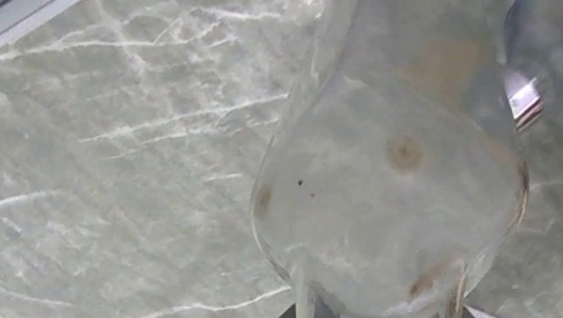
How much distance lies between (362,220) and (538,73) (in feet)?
0.703

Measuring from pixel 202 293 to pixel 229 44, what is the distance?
135 mm

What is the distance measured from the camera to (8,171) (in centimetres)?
34.2

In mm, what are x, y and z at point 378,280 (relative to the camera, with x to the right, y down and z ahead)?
(17, 22, 112)

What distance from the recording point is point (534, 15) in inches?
11.52

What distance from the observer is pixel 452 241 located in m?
0.118

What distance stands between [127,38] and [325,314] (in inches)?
10.66

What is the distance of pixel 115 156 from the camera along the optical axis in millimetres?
349

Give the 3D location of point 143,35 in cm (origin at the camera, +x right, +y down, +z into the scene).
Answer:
(-6.8, -6.2, 35.4)

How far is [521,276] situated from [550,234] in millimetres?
34

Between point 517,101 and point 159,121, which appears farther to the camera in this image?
point 159,121

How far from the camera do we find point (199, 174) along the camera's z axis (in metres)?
0.354

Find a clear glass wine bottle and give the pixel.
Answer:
(387, 172)

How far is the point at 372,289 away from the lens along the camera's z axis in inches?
4.36

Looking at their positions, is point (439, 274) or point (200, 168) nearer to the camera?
point (439, 274)

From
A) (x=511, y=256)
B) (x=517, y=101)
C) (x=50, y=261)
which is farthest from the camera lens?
(x=511, y=256)

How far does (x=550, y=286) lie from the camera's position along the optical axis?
0.378 metres

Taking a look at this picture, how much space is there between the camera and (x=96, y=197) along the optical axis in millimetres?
346
